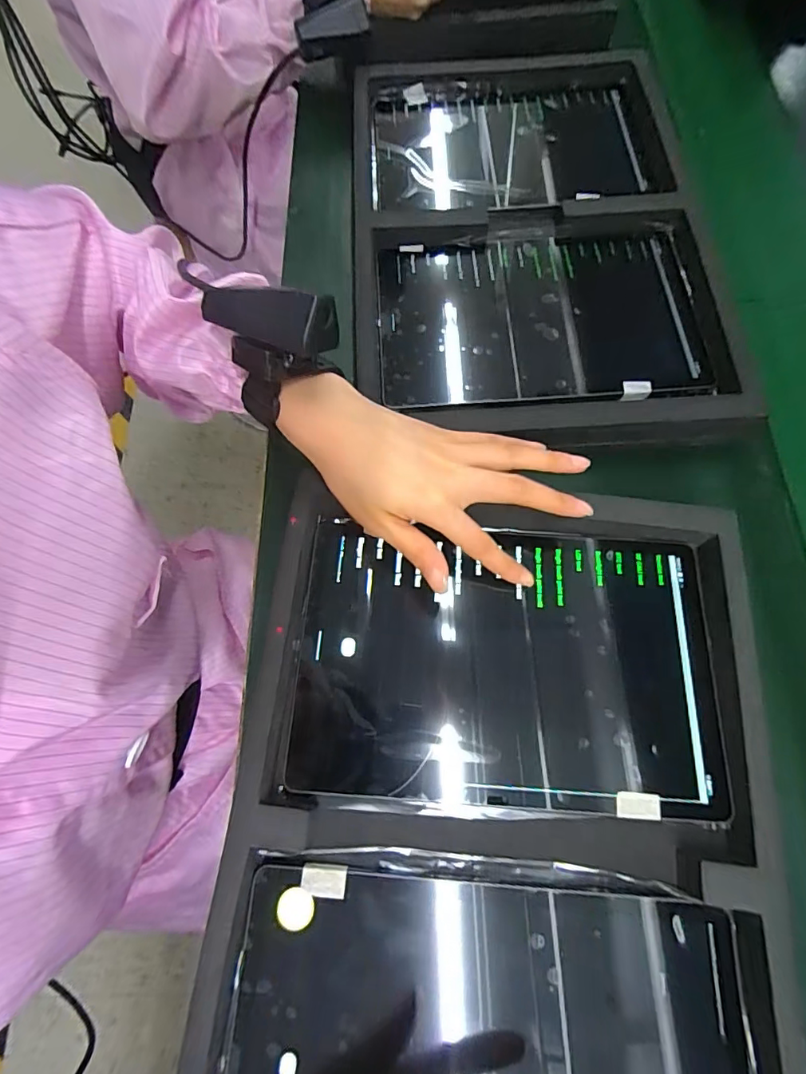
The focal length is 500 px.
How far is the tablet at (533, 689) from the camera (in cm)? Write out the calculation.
Opposite edges: (297, 660), (715, 689)
Real span ~ 26.1 cm
Apparent span = sqrt((715 - 297)**2 + (689 - 660)**2) = 419 px
Distance from the camera = focal length * real span / apparent span = 500 * 26.1 / 419 = 31.1 cm
